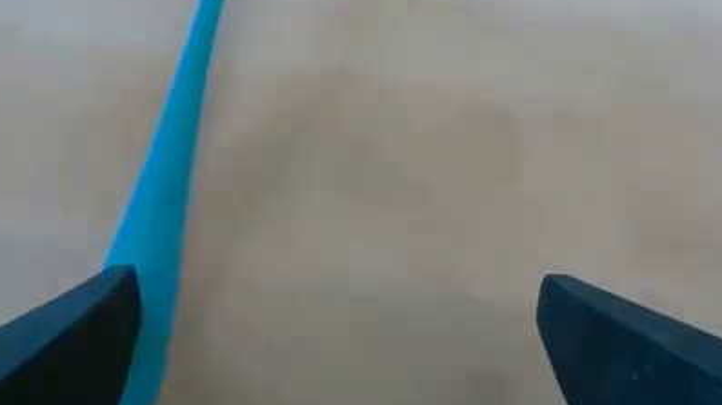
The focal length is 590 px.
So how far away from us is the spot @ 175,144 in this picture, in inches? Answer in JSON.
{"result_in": 4}
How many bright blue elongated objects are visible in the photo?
There is one bright blue elongated object visible.
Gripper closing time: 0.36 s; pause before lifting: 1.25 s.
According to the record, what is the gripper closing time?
0.36 s
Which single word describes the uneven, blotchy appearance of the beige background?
Mottled
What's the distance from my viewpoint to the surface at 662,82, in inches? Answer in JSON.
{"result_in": 6}
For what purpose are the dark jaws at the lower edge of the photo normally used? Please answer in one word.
Gripping
